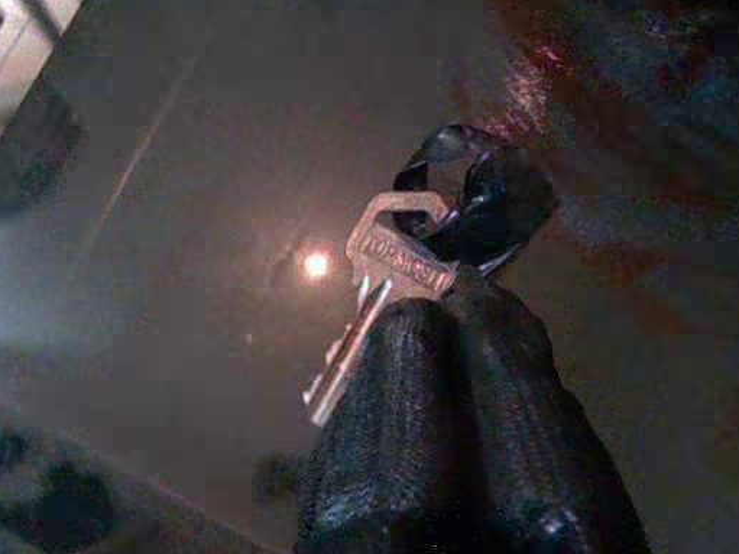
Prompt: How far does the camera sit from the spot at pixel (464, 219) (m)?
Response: Roughly 0.118 meters.

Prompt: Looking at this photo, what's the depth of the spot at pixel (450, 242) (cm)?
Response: Somewhere near 11.7 centimeters.

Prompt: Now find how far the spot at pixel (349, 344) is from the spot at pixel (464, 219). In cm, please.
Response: I get 3.5 centimeters.

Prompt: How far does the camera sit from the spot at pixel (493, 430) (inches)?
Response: Approximately 2.5 inches.

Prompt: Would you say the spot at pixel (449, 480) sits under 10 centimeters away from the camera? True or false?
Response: True.

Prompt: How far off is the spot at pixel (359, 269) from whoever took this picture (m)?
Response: 0.115 meters.

